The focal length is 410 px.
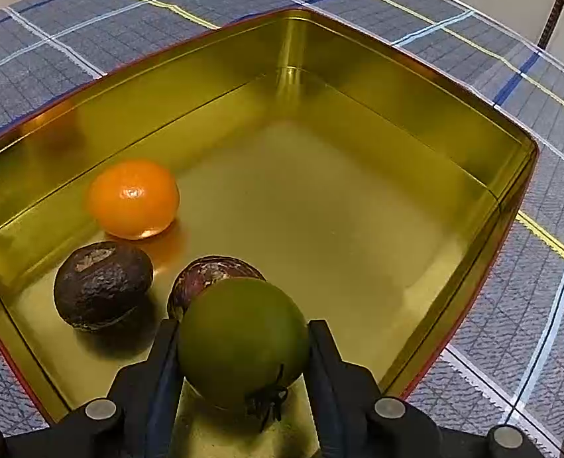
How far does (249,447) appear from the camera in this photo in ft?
0.43

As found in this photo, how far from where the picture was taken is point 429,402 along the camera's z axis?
0.486 ft

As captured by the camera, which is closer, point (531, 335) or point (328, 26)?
point (531, 335)

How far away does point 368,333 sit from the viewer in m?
0.16

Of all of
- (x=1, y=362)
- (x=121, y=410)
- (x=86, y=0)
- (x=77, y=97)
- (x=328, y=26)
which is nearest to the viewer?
(x=121, y=410)

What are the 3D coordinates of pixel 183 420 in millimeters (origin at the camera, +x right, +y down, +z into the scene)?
(-34, 70, 133)

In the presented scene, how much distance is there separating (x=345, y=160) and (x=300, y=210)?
0.05m

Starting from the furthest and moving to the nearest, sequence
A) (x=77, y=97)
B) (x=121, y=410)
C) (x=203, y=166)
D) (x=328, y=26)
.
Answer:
(x=328, y=26) → (x=203, y=166) → (x=77, y=97) → (x=121, y=410)

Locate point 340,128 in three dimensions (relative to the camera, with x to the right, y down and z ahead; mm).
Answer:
(36, -60, 241)

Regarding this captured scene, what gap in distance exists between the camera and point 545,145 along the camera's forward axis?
273 millimetres

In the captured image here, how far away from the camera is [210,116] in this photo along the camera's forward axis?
0.23 meters

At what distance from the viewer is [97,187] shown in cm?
15.7

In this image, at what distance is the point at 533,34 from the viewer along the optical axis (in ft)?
2.18

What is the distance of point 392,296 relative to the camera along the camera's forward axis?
0.18 m

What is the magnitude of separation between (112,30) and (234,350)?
314 mm

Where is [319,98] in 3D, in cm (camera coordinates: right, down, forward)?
(2.6, -8.5, 25.7)

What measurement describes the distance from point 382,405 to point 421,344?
87 mm

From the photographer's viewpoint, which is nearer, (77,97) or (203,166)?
(77,97)

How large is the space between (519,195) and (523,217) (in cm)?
7.2

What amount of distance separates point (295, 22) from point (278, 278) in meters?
0.17

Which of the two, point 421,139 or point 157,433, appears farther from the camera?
point 421,139

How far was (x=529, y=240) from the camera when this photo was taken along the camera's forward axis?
0.21 meters

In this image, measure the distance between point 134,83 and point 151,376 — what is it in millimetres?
151
